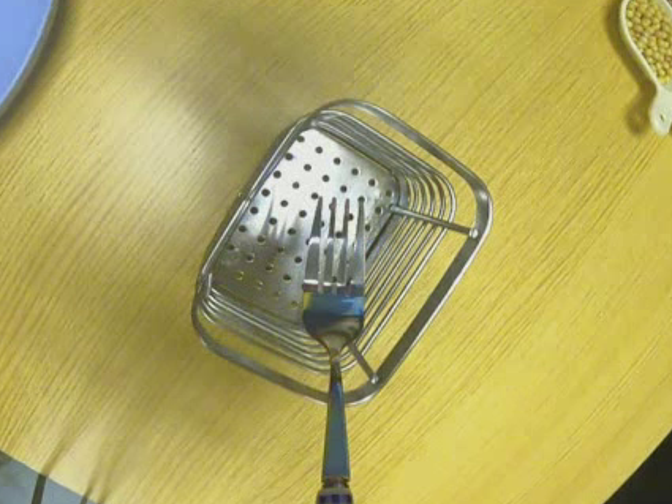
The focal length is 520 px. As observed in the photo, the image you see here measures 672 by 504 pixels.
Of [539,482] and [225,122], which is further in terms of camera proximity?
[539,482]

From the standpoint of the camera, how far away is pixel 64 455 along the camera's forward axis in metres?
0.264

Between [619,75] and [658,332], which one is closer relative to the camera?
[619,75]

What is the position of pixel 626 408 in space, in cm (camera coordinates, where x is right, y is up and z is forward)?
(23.9, -13.9, 35.8)

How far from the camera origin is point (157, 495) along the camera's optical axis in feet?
0.928

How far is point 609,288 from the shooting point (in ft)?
1.073

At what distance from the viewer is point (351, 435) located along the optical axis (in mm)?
306

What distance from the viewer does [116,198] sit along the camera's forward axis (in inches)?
9.80

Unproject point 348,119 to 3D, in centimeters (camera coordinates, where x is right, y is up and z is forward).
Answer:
(0.6, 8.1, 26.6)

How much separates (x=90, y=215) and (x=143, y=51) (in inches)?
3.98

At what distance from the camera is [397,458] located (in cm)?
31.8

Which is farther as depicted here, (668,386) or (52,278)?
(668,386)

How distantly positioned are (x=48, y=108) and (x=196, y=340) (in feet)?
0.544

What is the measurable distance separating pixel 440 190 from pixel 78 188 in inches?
7.59

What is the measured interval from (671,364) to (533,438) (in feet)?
0.479

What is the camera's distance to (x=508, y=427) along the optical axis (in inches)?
13.13

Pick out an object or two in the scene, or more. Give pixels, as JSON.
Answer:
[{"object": "silver wire cutlery holder", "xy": [462, 203]}, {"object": "metal fork", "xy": [336, 338]}]

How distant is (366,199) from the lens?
0.898 ft
